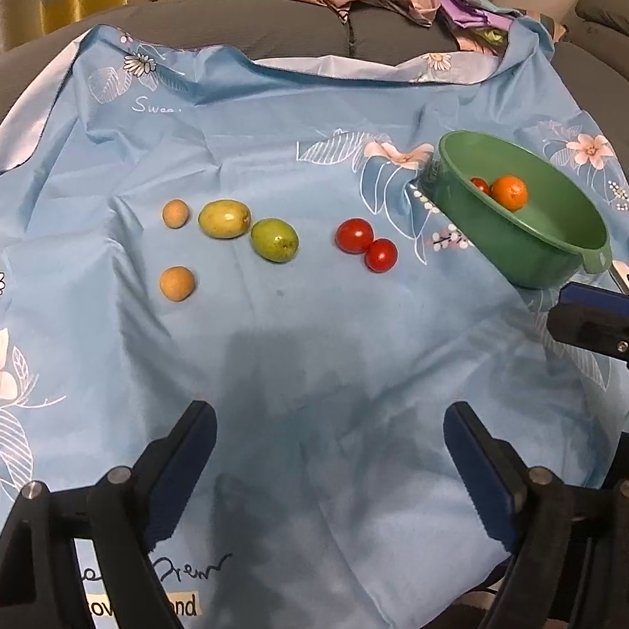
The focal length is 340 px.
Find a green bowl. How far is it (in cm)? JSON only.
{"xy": [538, 247], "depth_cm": 23.9}
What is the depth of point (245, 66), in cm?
44.0
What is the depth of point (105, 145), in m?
0.342
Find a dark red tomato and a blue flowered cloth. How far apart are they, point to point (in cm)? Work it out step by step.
Dark red tomato: at (356, 234), depth ~ 27.8 cm
Blue flowered cloth: at (328, 530), depth ~ 15.5 cm
Gap across the image ~ 18.3 cm
Depth gap = 27.8 - 15.5 = 12.3 cm
Total distance = sqrt(gap across the image**2 + depth gap**2) = sqrt(18.3**2 + 12.3**2) = 22.0 cm
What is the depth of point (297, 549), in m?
0.146
